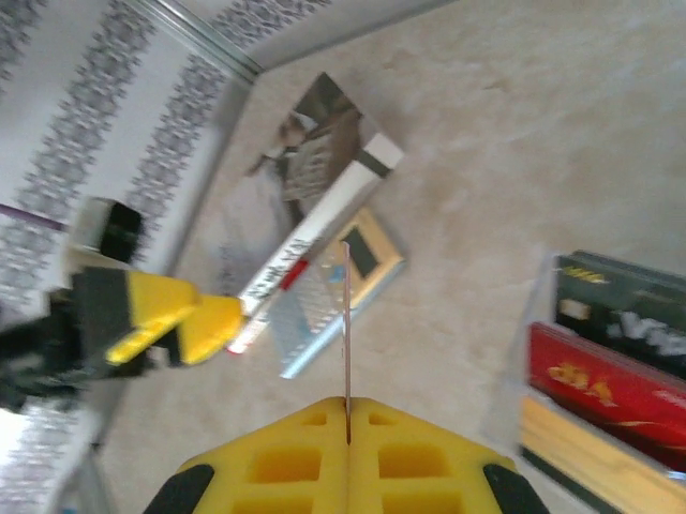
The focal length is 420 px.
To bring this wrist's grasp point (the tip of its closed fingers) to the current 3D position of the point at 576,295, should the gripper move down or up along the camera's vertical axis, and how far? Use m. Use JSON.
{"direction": "up", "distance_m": 0.020}

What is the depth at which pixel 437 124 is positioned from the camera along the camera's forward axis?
38.5 centimetres

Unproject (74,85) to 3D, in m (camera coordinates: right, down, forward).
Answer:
(-0.410, -0.269, 0.636)

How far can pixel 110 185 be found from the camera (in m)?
0.690

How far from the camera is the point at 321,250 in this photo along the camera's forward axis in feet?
1.462

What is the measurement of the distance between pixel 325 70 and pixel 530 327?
1.604 ft

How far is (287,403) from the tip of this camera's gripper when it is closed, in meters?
0.328

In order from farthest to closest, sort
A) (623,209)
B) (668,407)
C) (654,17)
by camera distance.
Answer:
(654,17) > (623,209) > (668,407)

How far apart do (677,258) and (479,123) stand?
0.601ft

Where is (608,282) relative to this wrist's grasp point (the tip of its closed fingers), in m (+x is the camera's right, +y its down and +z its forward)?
(0.115, -0.026, 0.089)

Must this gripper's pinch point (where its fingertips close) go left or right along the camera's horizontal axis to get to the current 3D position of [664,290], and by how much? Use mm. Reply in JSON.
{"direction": "right", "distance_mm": 126}

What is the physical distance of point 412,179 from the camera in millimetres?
385

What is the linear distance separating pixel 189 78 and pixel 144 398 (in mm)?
543

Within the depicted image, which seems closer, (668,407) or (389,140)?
(668,407)

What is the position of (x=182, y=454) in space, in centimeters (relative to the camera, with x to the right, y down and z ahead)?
(-19.2, 23.2, 50.2)

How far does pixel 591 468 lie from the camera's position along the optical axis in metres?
0.190

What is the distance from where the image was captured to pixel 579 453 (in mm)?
193

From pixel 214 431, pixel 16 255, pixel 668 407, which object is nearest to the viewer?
pixel 668 407

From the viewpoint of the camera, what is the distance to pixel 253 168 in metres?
0.532

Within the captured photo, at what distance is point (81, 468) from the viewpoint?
2.357 ft

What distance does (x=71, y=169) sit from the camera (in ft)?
2.137

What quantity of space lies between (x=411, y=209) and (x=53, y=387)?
0.300 m

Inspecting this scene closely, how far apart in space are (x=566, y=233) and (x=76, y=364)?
31.0cm

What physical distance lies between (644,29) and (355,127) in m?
0.230

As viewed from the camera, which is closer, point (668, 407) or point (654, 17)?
point (668, 407)

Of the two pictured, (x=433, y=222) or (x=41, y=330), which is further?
(x=433, y=222)

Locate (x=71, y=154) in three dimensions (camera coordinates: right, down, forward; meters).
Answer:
(-0.422, -0.166, 0.647)
